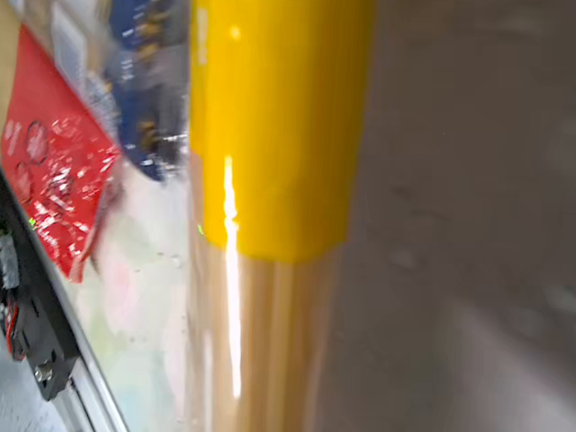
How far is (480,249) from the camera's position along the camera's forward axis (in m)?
0.11

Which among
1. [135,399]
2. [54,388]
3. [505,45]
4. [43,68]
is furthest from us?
[54,388]

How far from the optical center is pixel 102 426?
0.28m

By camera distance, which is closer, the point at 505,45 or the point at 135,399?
the point at 505,45

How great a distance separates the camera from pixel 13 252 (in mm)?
303

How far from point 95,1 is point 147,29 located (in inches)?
1.05

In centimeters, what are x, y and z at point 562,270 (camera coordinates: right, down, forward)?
(5.7, 1.1, 10.4)

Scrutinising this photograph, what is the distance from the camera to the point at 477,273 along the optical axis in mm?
115

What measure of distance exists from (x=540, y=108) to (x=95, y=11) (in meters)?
0.14

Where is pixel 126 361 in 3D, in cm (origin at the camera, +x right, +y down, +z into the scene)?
(-8.7, 7.3, 24.2)

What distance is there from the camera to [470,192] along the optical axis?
0.11 metres

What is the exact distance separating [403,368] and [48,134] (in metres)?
0.19

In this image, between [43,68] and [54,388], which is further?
[54,388]

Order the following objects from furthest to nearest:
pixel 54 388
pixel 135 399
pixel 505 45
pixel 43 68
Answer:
pixel 54 388 > pixel 135 399 > pixel 43 68 > pixel 505 45

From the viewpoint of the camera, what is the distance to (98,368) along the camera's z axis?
0.27 m

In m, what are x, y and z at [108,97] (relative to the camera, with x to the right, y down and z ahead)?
(-0.069, -0.042, 0.170)

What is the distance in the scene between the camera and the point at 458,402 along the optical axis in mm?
124

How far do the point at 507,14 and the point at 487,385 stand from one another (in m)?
0.08

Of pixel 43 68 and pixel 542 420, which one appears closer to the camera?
pixel 542 420

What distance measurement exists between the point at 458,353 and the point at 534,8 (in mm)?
76

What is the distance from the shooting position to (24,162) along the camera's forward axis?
0.756ft

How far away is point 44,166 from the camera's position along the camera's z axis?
0.22 meters

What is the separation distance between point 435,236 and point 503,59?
1.61 inches
